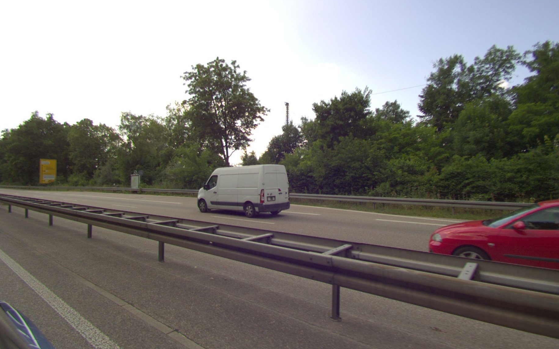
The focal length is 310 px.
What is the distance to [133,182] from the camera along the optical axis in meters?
40.2

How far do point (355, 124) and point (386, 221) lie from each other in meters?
21.3

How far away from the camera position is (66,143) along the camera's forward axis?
69.7 meters

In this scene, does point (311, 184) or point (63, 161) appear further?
point (63, 161)

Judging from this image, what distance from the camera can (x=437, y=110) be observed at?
3724cm

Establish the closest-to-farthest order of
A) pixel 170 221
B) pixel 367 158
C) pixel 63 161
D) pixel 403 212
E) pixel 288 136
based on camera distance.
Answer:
1. pixel 170 221
2. pixel 403 212
3. pixel 367 158
4. pixel 288 136
5. pixel 63 161

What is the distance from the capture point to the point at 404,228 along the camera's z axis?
37.2 feet

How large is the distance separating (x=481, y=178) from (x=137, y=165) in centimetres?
4482

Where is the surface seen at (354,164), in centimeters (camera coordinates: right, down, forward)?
(484, -65, 1994)

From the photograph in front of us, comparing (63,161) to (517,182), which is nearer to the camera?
(517,182)

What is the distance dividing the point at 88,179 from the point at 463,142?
69.7 metres

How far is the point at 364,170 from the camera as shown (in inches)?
764

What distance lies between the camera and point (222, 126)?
27209 mm

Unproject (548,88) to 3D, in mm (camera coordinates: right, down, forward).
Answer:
(23081, -7153, 27070)

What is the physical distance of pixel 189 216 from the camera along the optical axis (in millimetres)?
15472

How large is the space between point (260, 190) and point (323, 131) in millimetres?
26086

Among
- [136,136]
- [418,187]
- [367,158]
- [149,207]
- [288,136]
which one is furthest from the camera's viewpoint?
[288,136]

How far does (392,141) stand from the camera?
30910mm

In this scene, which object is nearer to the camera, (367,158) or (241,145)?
(367,158)

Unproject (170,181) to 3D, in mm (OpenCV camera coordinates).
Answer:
(-14442, 881, 40040)

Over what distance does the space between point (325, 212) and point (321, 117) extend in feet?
70.0

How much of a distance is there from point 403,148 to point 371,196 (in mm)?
14808

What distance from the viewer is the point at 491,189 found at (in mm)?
14814
